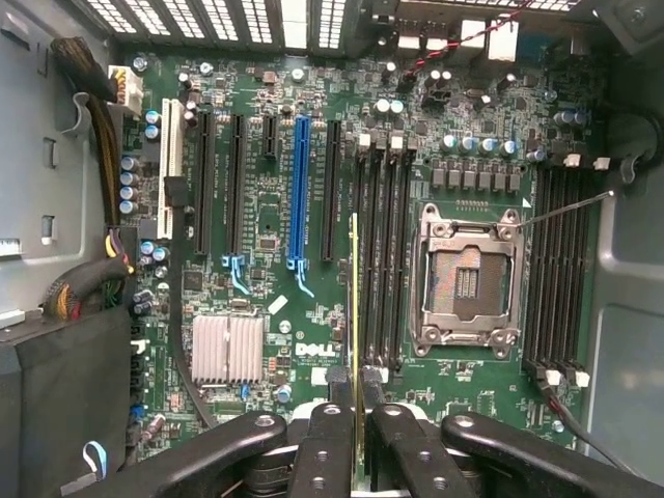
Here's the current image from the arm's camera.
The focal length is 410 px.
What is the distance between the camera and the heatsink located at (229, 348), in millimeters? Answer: ~265 millimeters
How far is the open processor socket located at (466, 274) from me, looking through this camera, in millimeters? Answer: ~276 millimeters
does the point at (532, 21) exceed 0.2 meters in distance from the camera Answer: yes
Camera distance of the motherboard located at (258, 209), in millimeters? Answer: ~269 millimeters
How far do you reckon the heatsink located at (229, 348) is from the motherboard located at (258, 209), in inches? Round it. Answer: ~4 inches
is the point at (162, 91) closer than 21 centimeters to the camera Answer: no
